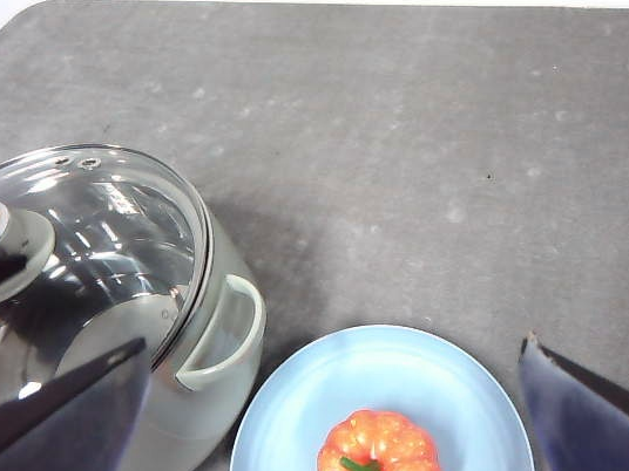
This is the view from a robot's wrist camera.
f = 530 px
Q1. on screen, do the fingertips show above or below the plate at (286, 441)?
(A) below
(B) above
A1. B

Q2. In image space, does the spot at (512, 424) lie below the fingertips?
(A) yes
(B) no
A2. A

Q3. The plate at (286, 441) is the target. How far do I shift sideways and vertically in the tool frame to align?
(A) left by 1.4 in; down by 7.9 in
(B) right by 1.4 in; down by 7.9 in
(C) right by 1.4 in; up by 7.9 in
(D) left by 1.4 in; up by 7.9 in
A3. A

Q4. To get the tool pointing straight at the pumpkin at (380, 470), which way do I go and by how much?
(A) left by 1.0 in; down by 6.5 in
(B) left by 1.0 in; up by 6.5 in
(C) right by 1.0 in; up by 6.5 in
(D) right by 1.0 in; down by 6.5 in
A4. D

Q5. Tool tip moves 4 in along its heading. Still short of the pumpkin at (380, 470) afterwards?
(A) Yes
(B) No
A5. A

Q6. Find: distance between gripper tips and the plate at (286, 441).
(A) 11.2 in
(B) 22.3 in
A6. A

